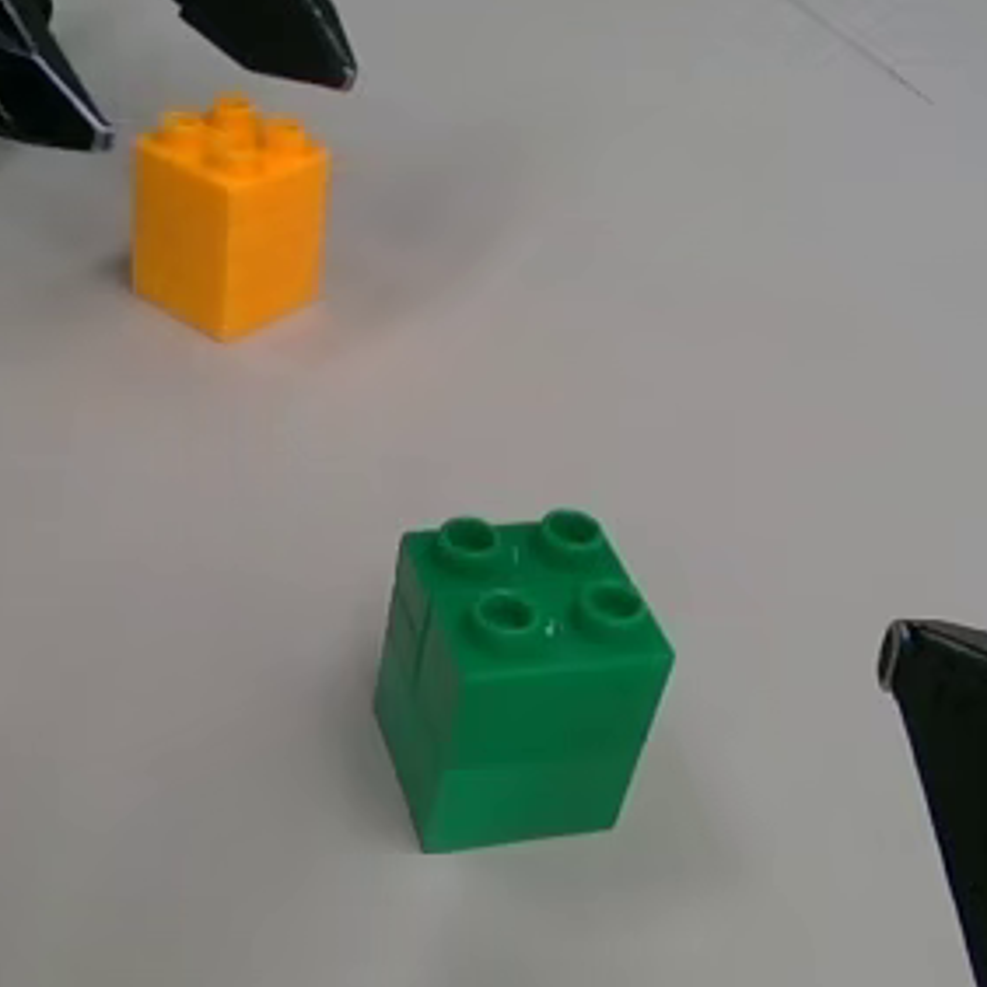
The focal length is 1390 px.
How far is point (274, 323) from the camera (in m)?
0.300
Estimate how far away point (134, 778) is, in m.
0.200
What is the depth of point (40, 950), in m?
0.176
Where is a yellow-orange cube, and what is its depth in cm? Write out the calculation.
Position in the image: (236, 180)
Opposite edges: (225, 338), (235, 100)
Apparent size = √((235 − 225)² + (338 − 100)²) = 238 px
True size ≈ 4.7 cm
Depth = focal length × true size ÷ apparent size = 1390 × 4.7 ÷ 238 = 27.4 cm
